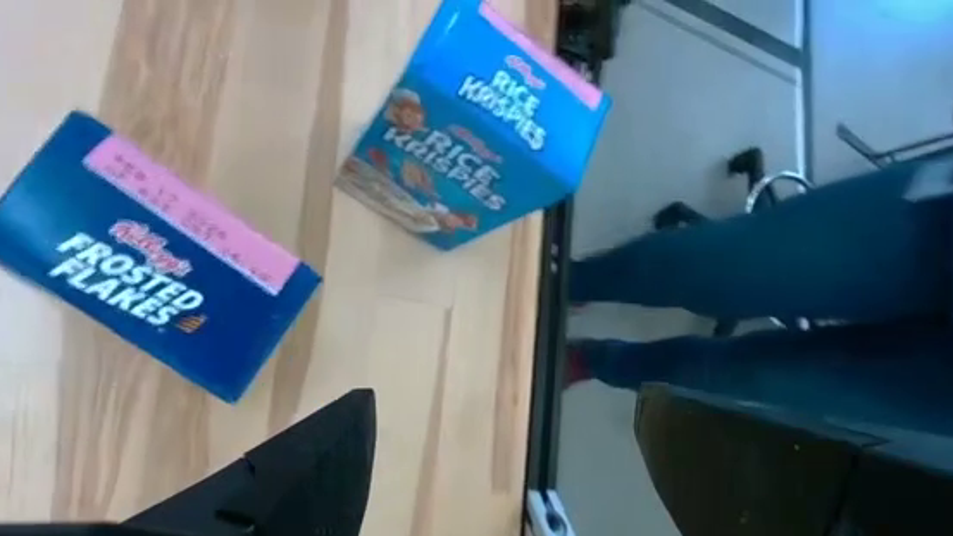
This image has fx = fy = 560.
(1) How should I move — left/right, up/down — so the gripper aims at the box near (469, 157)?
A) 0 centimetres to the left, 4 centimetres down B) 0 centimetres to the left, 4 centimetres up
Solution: B)
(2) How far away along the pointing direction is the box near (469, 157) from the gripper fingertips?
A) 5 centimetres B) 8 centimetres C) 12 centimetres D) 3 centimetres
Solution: C)
